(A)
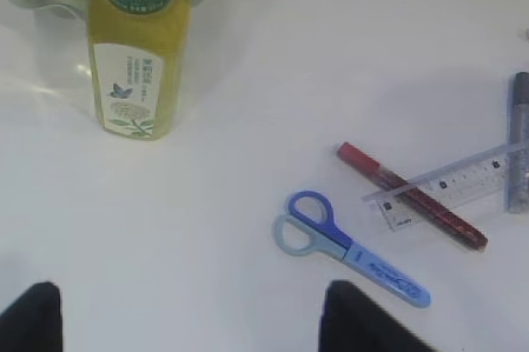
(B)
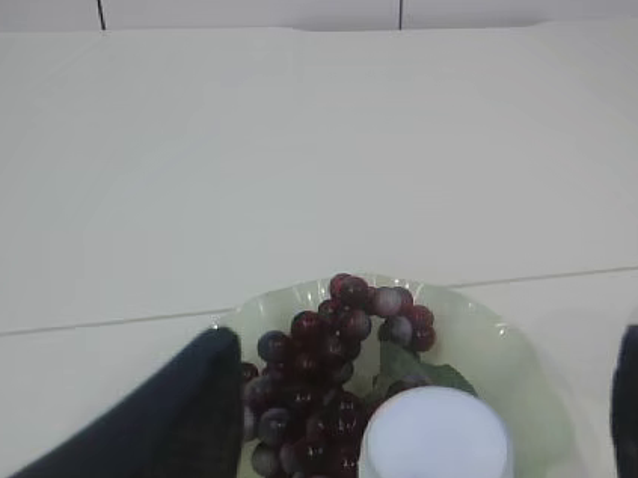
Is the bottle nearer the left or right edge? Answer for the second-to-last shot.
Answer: left
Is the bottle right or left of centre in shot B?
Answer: right
